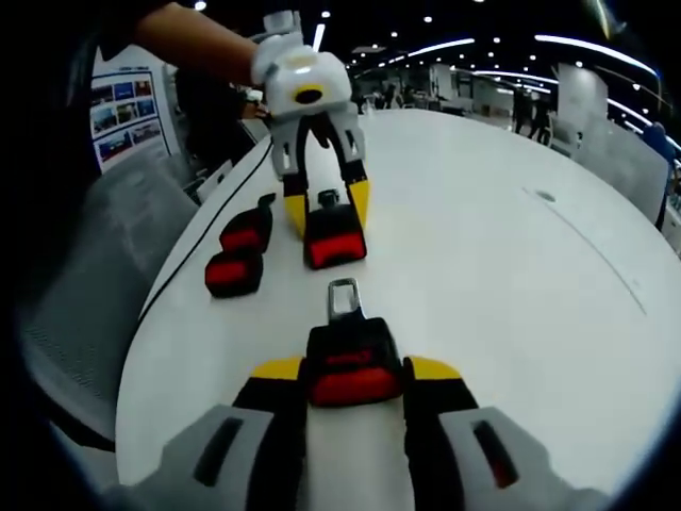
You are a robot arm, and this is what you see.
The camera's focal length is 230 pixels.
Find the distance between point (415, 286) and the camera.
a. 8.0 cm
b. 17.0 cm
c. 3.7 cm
b
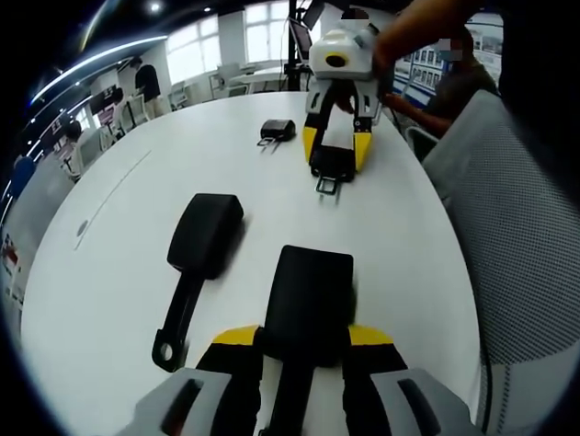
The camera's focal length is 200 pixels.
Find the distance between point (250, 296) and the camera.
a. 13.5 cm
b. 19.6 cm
a
